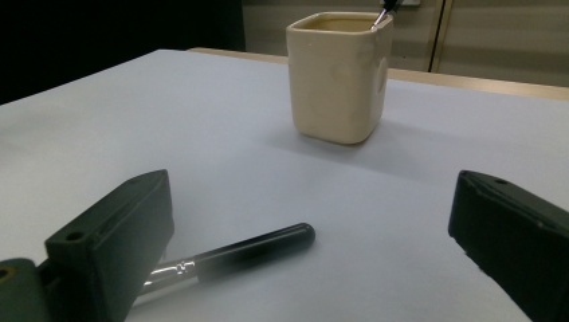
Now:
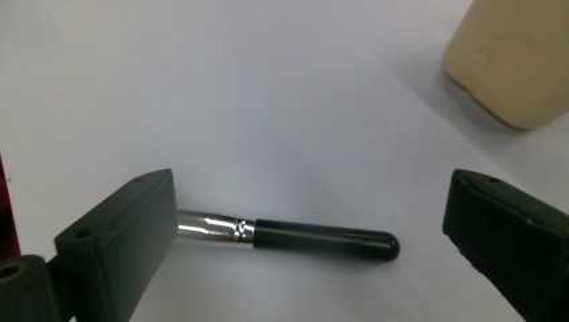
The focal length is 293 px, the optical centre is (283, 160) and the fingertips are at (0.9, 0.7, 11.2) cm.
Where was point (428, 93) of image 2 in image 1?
[294, 146]
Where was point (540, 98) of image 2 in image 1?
[349, 118]
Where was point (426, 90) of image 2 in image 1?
[292, 146]
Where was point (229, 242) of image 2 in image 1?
[176, 283]
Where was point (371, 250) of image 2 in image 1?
[296, 237]
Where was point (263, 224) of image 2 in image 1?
[203, 255]
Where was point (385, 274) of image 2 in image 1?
[315, 256]
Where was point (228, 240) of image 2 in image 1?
[175, 282]
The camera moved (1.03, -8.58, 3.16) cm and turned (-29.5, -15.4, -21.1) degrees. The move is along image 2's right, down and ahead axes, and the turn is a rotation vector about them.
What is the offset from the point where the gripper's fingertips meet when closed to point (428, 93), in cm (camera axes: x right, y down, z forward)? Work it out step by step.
In image 1: (294, 146)
Lens distortion: small
With the camera's turn undone = (294, 146) rotated by (29.5, 15.4, 21.1) degrees = (423, -4)
Parallax in y = -4 − 93 = -97 px
Pixels from centre = -4 − 160 = -164 px
Depth = (focal length × move down − pixels from centre × move ahead) / parallax = (293 × (-8.58) − (-164) × 3.16) / (-97) = (-2513.94 − (-518.24)) / (-97) = -1995.7 / (-97) = 20.6 cm
Right of the camera = (x − centre x) × depth / focal length = (428 − 283) × 20.6 / 293 = 10.2 cm
Down from the camera = (y − centre y) × depth / focal length = (93 − 160) × 20.6 / 293 = -4.7 cm
From the fingertips = (right, down, depth) − fingertips = (10.2, -4.7, 20.6) − (0.9, 0.7, 11.2) = (9.3, -5.4, 9.4) cm
Would closing now pinch that exact spot? no
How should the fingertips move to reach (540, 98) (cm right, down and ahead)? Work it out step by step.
In image 1: (349, 118)
Lens distortion: small
With the camera's turn undone = (349, 118) rotated by (29.5, 15.4, 21.1) degrees = (517, -22)
Parallax in y = -22 − 98 = -120 px
Pixels from centre = -22 − 160 = -182 px
Depth = (focal length × move down − pixels from centre × move ahead) / parallax = (293 × (-8.58) − (-182) × 3.16) / (-120) = (-2513.94 − (-575.12)) / (-120) = -1938.82 / (-120) = 16.2 cm
Right of the camera = (x − centre x) × depth / focal length = (540 − 283) × 16.2 / 293 = 14.2 cm
Down from the camera = (y − centre y) × depth / focal length = (98 − 160) × 16.2 / 293 = -3.4 cm
From the fingertips = (right, down, depth) − fingertips = (14.2, -3.4, 16.2) − (0.9, 0.7, 11.2) = (13.3, -4.1, 5.0) cm
Would closing now pinch that exact spot? no
